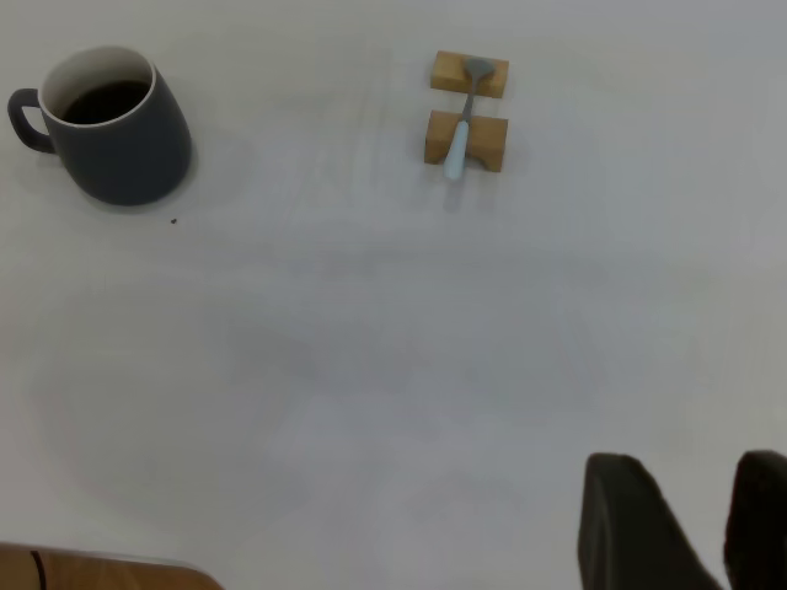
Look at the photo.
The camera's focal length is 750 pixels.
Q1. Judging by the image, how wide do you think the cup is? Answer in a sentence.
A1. The true width of the cup is 90 mm.

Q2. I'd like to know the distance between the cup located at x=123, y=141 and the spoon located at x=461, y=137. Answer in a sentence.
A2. The direct distance between the cup and the spoon works out to 241 mm.

